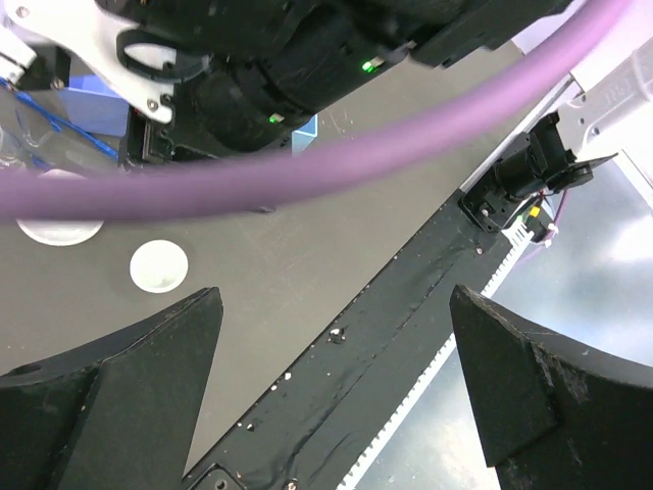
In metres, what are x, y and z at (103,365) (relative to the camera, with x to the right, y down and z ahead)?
(-0.044, 0.023, 0.077)

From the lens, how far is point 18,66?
16.7 cm

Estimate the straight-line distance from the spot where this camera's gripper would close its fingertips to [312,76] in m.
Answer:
0.09

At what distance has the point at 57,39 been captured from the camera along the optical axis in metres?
0.16

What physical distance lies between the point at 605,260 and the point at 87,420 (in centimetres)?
73.5

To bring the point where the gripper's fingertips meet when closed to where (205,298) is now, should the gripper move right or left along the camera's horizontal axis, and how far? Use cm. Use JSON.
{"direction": "left", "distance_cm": 4.3}

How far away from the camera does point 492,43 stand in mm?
143

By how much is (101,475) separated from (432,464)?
1.398ft

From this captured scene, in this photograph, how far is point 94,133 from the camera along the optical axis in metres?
0.38

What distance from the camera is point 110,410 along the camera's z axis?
0.08 m

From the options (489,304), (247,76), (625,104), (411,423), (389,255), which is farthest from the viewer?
(389,255)

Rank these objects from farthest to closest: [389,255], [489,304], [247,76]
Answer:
1. [389,255]
2. [247,76]
3. [489,304]

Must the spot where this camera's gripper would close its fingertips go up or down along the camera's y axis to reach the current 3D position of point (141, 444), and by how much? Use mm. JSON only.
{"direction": "down", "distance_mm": 26}

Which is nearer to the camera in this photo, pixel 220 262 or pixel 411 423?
pixel 220 262

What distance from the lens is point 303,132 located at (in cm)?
40.9

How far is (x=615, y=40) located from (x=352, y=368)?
68.3cm

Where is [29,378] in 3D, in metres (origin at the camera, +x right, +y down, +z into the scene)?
(-0.049, 0.022, 0.064)

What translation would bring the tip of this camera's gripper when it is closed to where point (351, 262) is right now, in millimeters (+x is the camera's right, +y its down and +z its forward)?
(21, 0, 303)

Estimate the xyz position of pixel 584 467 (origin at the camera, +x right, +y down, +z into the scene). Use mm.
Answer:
(45, 39, 70)

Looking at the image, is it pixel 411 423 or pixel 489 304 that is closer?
pixel 489 304

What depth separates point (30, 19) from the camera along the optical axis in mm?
155

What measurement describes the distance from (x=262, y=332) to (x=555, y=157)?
38.0 cm

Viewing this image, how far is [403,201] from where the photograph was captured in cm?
50.2

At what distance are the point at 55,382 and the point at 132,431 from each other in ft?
0.10

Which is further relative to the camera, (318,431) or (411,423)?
(411,423)

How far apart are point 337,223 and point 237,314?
15.2cm

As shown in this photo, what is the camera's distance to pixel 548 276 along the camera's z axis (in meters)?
0.57
